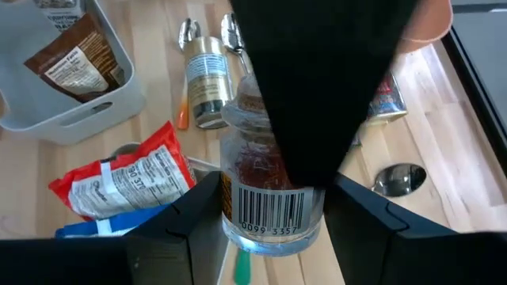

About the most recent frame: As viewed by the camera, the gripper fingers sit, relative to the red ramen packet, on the right.
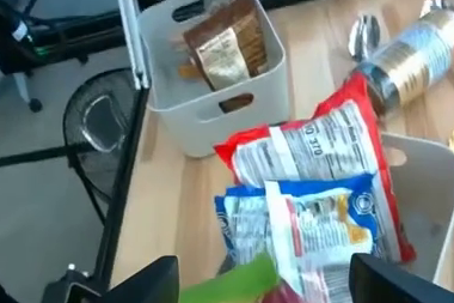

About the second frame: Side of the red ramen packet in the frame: right.
